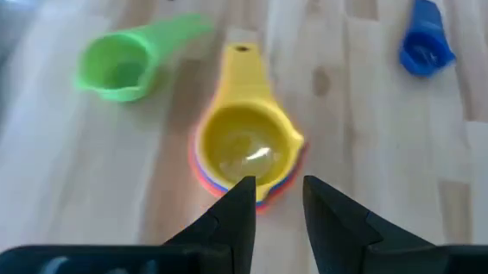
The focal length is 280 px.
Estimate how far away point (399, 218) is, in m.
0.25
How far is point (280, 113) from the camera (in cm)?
20.9
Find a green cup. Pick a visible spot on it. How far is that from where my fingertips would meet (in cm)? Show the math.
Where the fingertips would meet: at (283, 189), depth ≈ 11.0 cm
Green cup: at (123, 56), depth ≈ 27.0 cm
Forward = object depth − fingertip depth = 27.0 − 11.0 = 16.0 cm
Right of the fingertips ≈ -14.0 cm
Down from the fingertips ≈ -10.2 cm
Total distance = √(forward² + right² + down²) = √(16.0² + (-14.0)² + (-10.2)²) = 23.6 cm
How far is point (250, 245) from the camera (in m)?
0.08
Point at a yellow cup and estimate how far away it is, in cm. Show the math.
Position in the image: (249, 144)
Edge pixels: (210, 107), (303, 139)
Size in pixels = √((303 − 210)² + (139 − 107)²) = 98 px
Physical size ≈ 7.2 cm
Depth = focal length × physical size ÷ size in pixels = 280 × 7.2 ÷ 98 = 20.6 cm
